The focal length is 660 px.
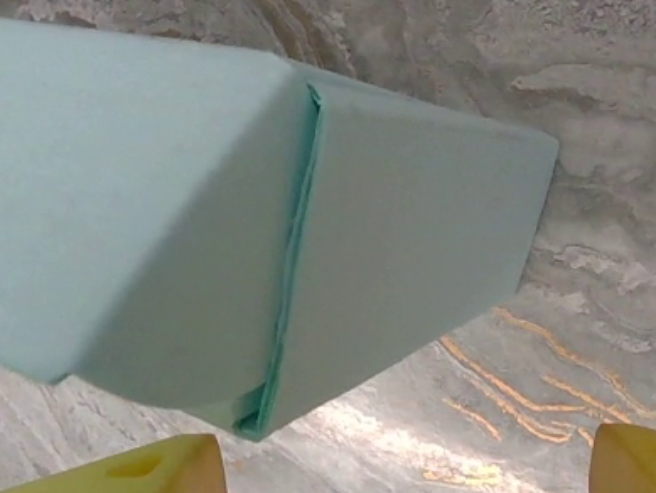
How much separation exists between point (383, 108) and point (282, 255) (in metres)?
0.024

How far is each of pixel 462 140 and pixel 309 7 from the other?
0.103 m

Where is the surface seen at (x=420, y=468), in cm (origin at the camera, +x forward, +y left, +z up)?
(18.2, -2.6, -6.1)

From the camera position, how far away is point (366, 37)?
180mm

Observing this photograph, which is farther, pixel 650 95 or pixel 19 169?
pixel 650 95

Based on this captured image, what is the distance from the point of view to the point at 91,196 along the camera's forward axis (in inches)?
2.65

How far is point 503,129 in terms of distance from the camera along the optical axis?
123 millimetres

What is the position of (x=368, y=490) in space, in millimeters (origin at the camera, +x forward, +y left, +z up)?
(192, -12, -70)

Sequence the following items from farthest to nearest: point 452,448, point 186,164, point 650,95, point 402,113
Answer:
1. point 452,448
2. point 650,95
3. point 402,113
4. point 186,164

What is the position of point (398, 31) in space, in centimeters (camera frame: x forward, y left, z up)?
(17.5, -1.9, 5.8)

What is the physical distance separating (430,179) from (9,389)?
0.787 ft

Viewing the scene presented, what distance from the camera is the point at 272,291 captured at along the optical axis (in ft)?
0.247

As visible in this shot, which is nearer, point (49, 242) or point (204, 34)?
point (49, 242)

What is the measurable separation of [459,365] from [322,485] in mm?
60

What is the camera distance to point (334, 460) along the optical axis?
0.197 m

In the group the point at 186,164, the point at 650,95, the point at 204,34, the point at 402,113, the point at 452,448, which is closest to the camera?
the point at 186,164

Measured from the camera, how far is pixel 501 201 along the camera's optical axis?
0.425 ft

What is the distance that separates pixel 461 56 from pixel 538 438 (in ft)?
0.325

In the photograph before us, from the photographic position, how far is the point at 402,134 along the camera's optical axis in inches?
3.45

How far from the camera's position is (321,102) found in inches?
2.80

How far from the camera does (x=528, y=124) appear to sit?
158 millimetres

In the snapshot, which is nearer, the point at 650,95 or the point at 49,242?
the point at 49,242

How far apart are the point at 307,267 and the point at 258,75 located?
0.023 meters
